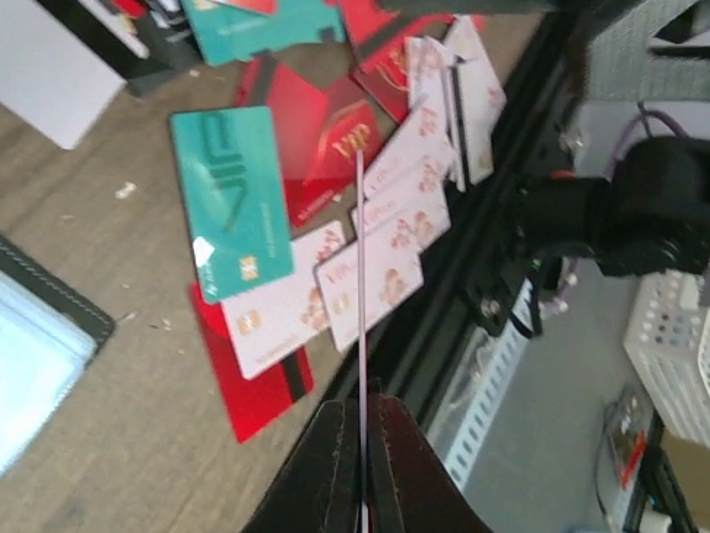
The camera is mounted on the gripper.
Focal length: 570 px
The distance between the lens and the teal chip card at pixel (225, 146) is 10.4 in.
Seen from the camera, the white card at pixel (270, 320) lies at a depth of 11.3 in.
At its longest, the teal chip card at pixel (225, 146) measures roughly 3.4 in.
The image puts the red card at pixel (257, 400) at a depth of 11.2 in.
